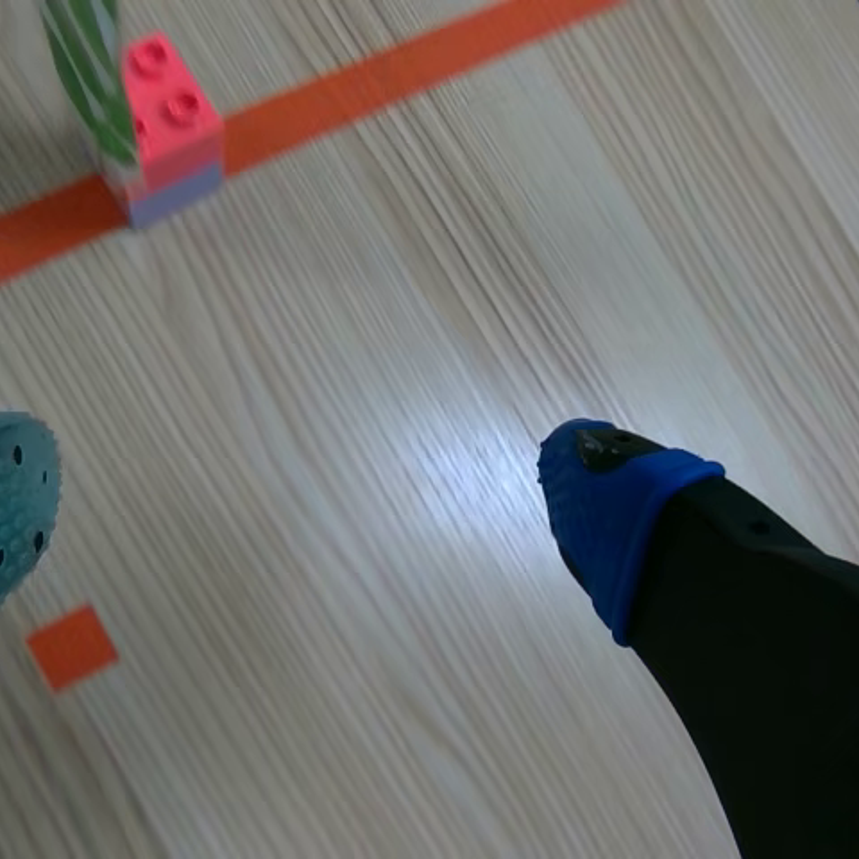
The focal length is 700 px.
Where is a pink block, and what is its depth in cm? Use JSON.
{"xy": [178, 124], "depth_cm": 19.7}
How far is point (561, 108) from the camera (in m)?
0.27
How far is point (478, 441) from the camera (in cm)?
24.1
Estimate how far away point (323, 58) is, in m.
0.25
